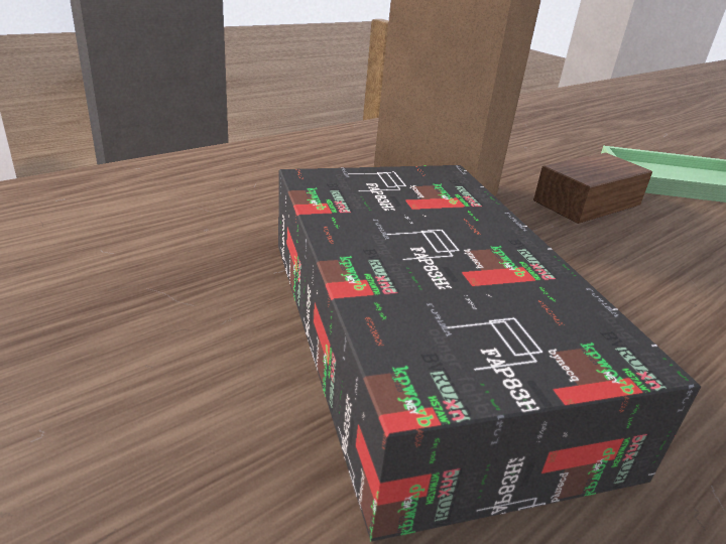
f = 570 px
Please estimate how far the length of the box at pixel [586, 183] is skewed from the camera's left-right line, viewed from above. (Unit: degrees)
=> 34°
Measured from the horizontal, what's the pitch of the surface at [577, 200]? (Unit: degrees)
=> 90°
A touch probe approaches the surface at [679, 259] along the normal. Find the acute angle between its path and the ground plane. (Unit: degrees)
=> 90°
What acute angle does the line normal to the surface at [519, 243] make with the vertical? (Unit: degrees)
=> 0°
